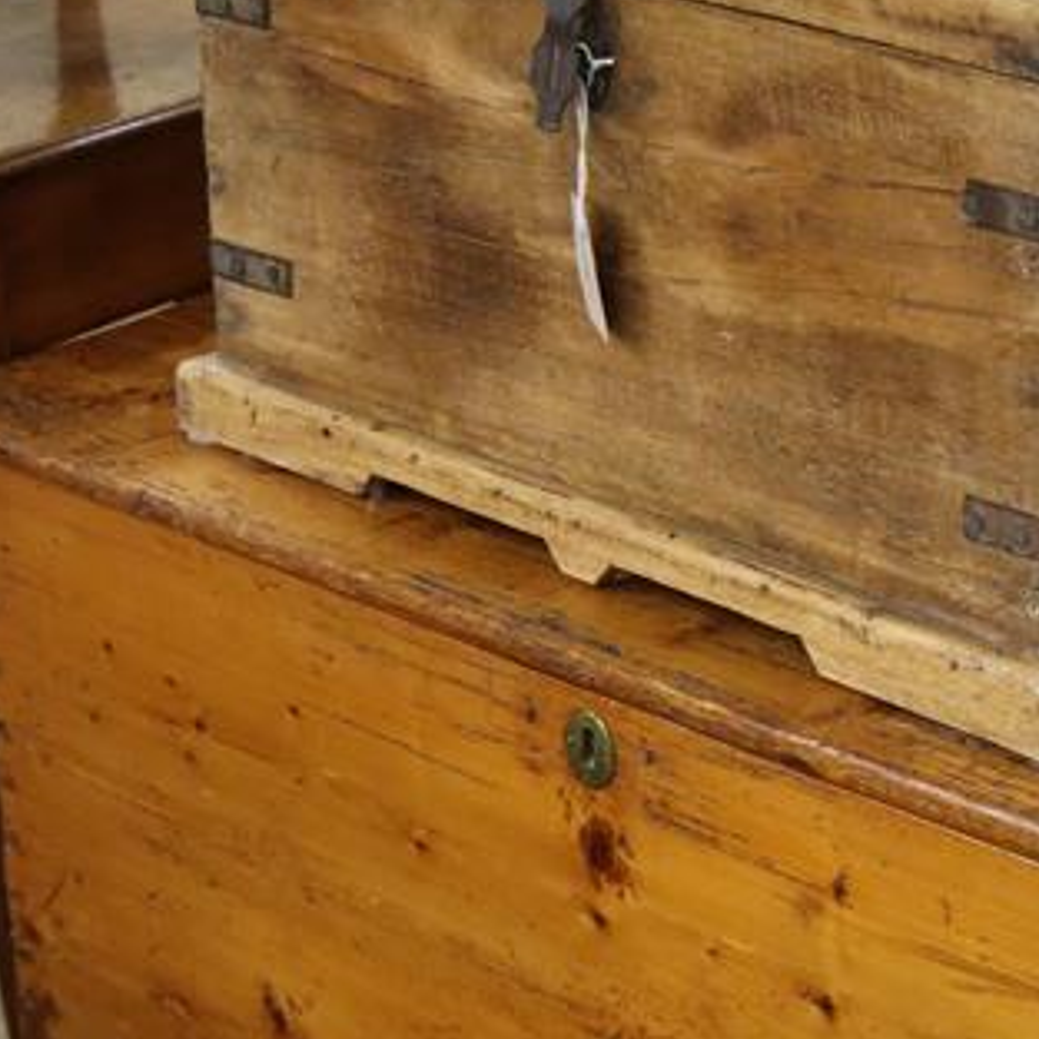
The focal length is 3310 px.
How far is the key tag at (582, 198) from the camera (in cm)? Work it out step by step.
Edges: (592, 48), (590, 327)
True size ~ 13.3 cm
Size in the image = sqrt((592 - 590)**2 + (327 - 48)**2) = 279 px
Distance from the camera = focal length * true size / size in the image = 3310 * 13.3 / 279 = 157.8 cm
